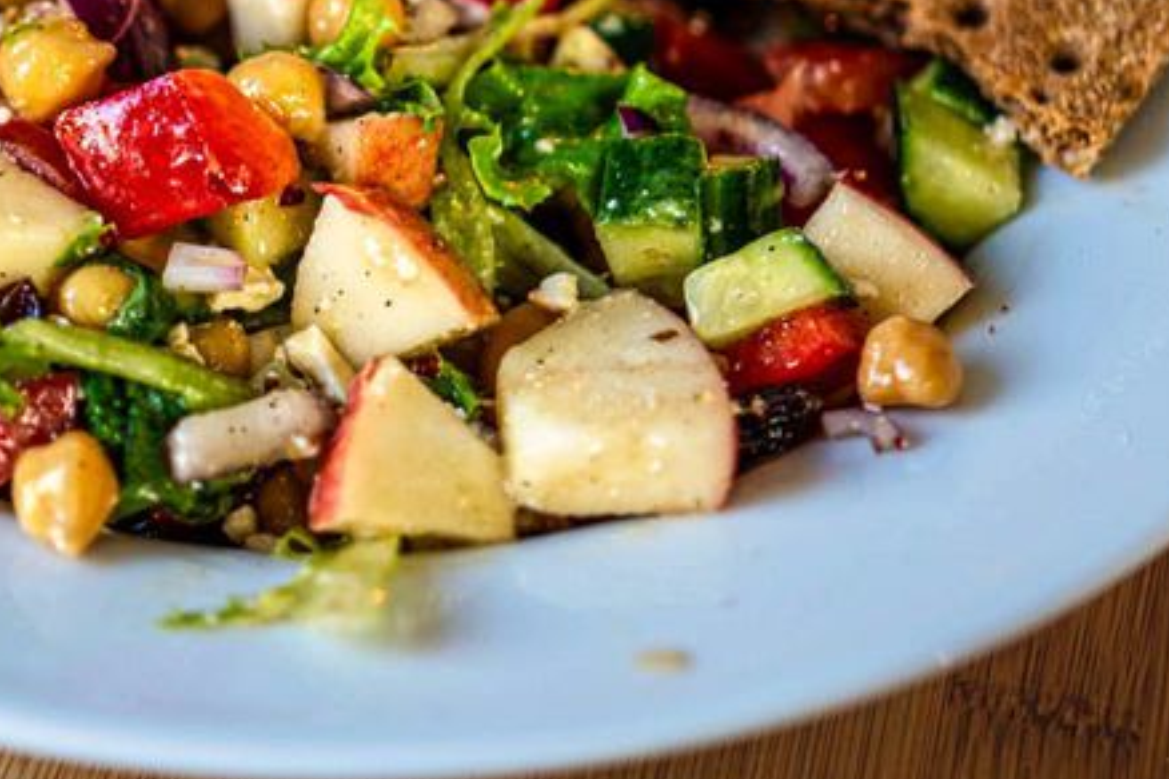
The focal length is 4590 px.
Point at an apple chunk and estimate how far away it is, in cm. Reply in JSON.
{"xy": [615, 414], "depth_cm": 52.6}
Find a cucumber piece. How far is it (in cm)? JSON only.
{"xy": [954, 158], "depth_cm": 56.6}
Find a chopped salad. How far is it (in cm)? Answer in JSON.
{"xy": [249, 126], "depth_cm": 55.2}
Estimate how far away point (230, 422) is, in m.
0.54
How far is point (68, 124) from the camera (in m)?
0.56
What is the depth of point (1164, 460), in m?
0.52
